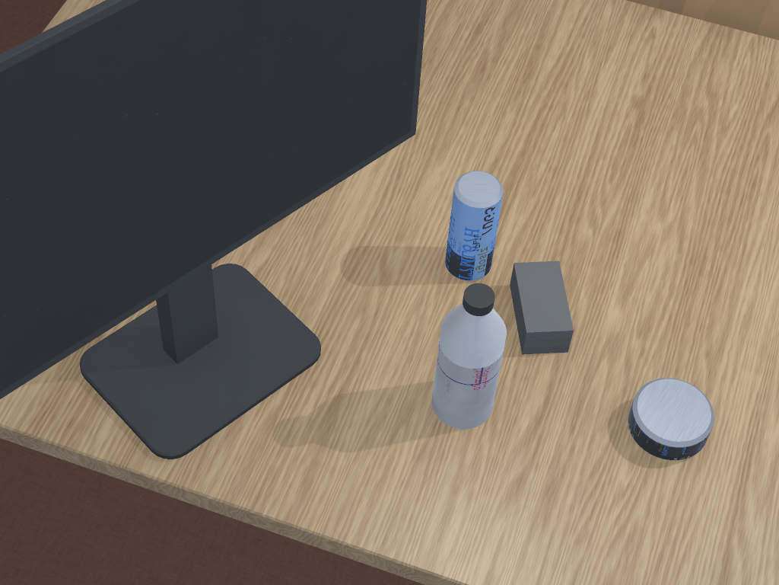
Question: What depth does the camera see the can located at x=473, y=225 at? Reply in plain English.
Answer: 1.48 metres from the camera.

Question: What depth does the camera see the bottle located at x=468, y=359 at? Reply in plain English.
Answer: 1.34 metres from the camera.

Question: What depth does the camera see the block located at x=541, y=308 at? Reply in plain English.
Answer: 1.49 metres from the camera.

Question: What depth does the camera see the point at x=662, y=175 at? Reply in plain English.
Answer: 1.67 metres from the camera.

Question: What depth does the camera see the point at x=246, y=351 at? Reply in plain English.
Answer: 1.47 metres from the camera.

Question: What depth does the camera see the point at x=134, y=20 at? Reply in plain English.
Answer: 1.07 metres from the camera.

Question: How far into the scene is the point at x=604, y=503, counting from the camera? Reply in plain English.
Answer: Roughly 1.39 metres.

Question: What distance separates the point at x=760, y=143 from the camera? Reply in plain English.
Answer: Around 1.71 metres.

